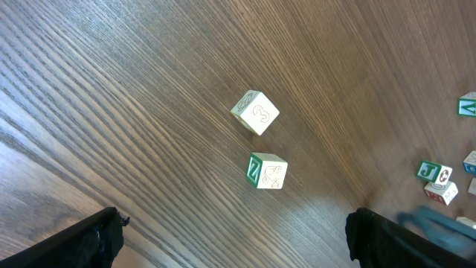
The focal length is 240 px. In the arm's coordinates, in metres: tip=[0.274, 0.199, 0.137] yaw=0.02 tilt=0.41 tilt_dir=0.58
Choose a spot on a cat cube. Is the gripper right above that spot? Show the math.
Cat cube: pixel (255, 112)
Going straight down, the gripper lands at: (182, 133)
Error right in the image ≈ 0.063 m
Error up in the image ≈ 0.023 m
Image right, in the arm's axes = (cos(yaw), sin(yaw)) = (cos(0.02), sin(0.02)) = (1.000, 0.020)
Image up, in the arm's axes = (-sin(yaw), cos(yaw)) = (-0.020, 1.000)
Move = error right × image right + error up × image up = 0.063 × (1.000, 0.020) + 0.023 × (-0.020, 1.000) = (0.063, 0.024) m
Target = tip + move = (0.274, 0.199) + (0.063, 0.024) = (0.337, 0.223) m
Length of the move = √(0.063² + 0.024²) = 0.067 m
Lined up (within 0.02 m)? 0.067 ≥ 0.02, so no
